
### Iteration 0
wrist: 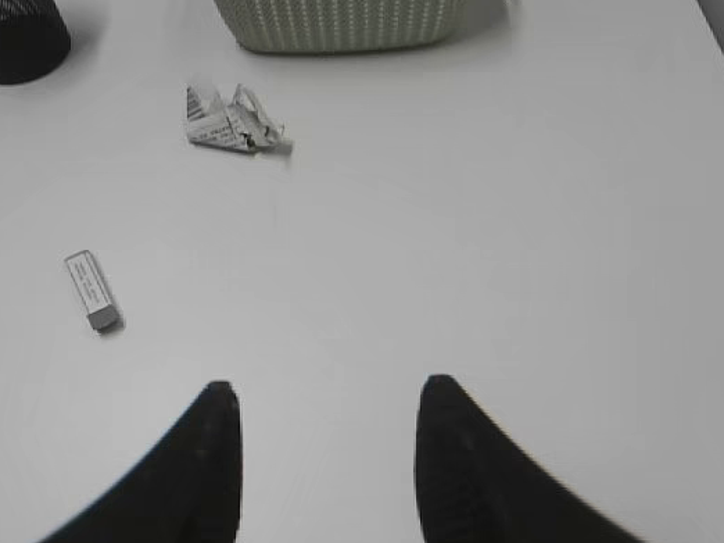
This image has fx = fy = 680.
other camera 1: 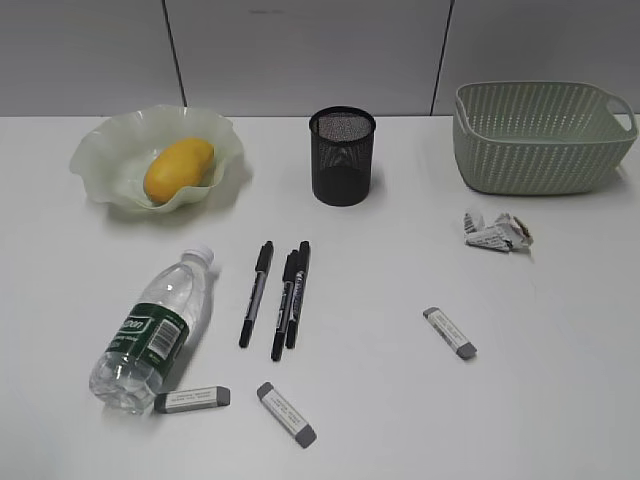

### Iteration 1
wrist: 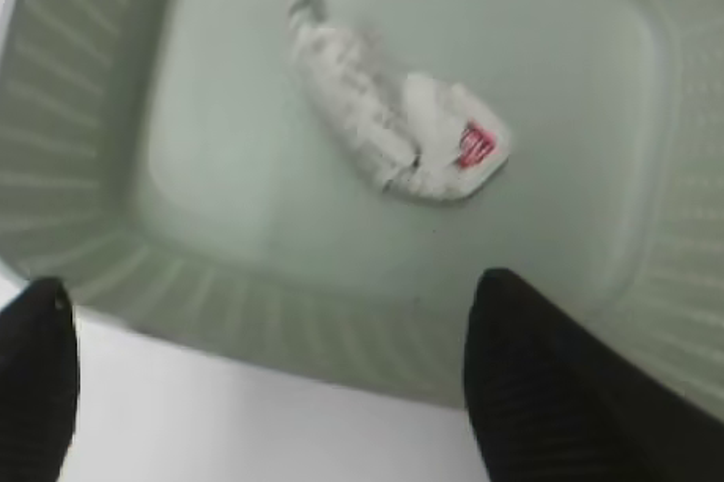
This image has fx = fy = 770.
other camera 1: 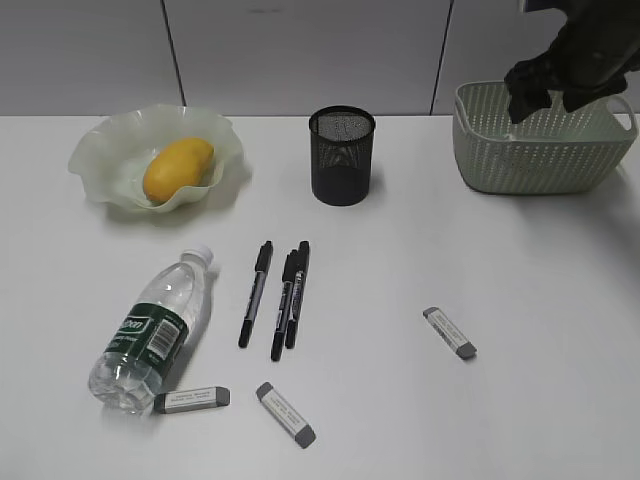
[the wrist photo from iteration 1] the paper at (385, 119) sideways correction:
Right by 32 millimetres.
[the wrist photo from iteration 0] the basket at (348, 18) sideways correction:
Right by 20 millimetres.
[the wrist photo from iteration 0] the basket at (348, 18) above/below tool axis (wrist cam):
Up by 50 millimetres.
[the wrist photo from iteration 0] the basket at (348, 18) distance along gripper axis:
392 millimetres.
